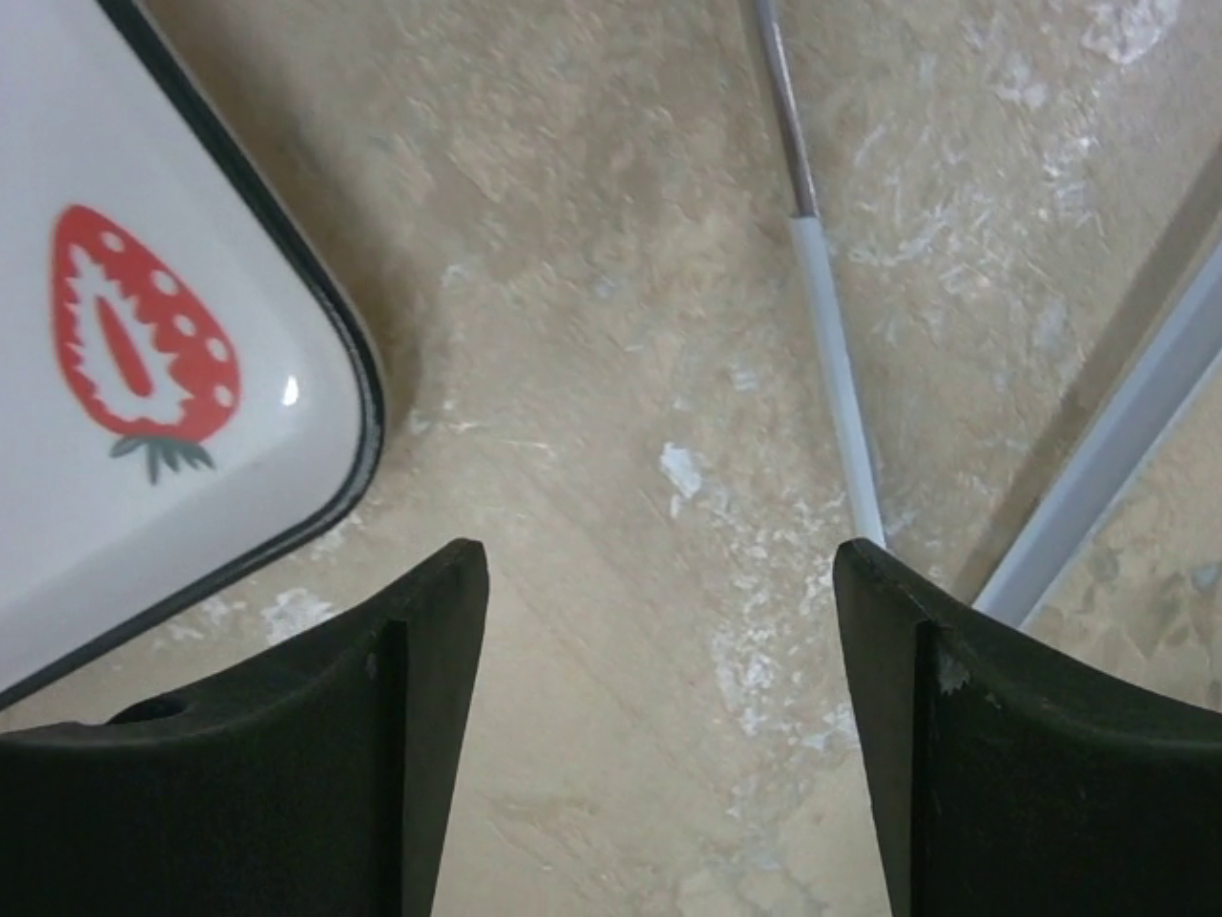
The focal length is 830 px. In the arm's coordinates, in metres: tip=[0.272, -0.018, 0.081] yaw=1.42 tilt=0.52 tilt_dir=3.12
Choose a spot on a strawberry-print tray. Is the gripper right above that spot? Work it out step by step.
Strawberry-print tray: at (117, 405)
Spot straight below the gripper: (684, 431)
Error right in the picture ≈ -0.145 m
Error up in the picture ≈ 0.008 m
Picture right, in the arm's axes = (cos(yaw), sin(yaw)) = (cos(1.42), sin(1.42)) = (0.150, 0.989)
Picture up, in the arm's axes = (-sin(yaw), cos(yaw)) = (-0.989, 0.150)
Move = error right × picture right + error up × picture up = -0.145 × (0.150, 0.989) + 0.008 × (-0.989, 0.150) = (-0.030, -0.142) m
Goal = tip + move = (0.272, -0.018) + (-0.030, -0.142) = (0.242, -0.160) m
Distance to move = √((-0.030)² + (-0.142)²) = 0.145 m
Lined up (within 0.02 m)? 0.145 ≥ 0.02, so no
